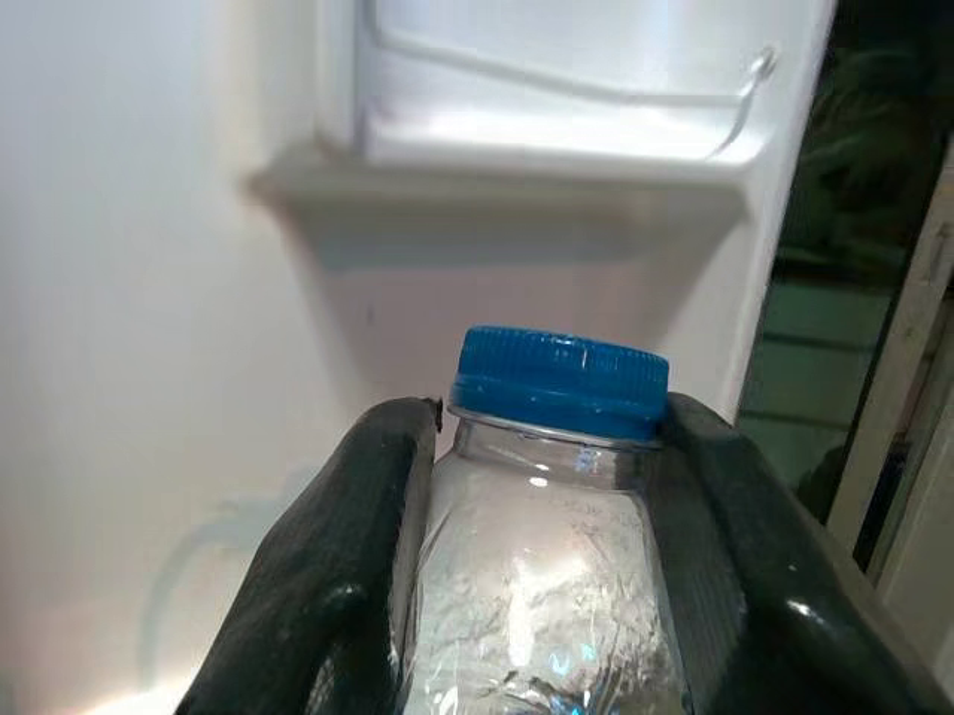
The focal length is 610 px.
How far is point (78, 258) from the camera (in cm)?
18.7
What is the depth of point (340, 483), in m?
0.07
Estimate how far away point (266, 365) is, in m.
0.22
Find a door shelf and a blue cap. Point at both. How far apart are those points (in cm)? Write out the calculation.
Door shelf: at (507, 157), depth ≈ 19.5 cm
Blue cap: at (561, 380), depth ≈ 8.2 cm
Offset across the image ≈ 6.7 cm
Depth offset = 19.5 − 8.2 = 11.3 cm
Straight-line distance = √(offset across the image² + depth offset²) = √(6.7² + 11.3²) = 13.1 cm
